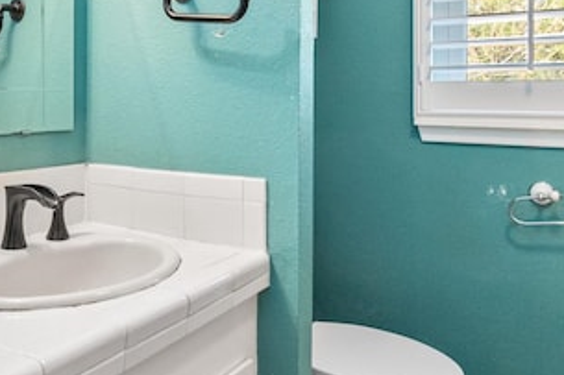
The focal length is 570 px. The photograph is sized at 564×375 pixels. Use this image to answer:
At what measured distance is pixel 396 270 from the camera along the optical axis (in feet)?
7.20

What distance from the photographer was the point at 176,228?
52.7 inches

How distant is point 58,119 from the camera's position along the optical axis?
1368mm

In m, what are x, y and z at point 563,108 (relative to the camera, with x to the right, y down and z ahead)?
(0.84, -0.25, 1.90)

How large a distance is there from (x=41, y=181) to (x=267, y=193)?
0.55 meters

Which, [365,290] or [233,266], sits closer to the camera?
[233,266]

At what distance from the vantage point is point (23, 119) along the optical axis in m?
1.28

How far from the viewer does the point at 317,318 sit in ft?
7.85

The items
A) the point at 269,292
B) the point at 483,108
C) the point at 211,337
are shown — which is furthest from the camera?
the point at 483,108

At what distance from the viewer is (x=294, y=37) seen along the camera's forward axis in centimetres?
121

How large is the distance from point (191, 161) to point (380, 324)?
120 centimetres

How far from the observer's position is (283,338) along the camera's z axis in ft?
4.23

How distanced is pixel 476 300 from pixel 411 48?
0.88 meters

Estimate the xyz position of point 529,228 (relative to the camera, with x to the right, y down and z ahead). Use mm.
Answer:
(763, 118, 1992)

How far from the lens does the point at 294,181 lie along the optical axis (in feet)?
4.06

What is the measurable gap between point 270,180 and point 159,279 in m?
0.37

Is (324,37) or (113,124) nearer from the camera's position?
(113,124)

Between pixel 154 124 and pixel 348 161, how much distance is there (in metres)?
1.02

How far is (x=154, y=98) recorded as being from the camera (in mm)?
1355

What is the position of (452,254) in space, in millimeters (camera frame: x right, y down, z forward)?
(558, 217, 2101)

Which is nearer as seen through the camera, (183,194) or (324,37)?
(183,194)

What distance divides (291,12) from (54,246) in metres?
0.72

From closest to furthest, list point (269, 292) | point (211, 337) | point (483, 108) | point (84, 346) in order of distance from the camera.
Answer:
1. point (84, 346)
2. point (211, 337)
3. point (269, 292)
4. point (483, 108)
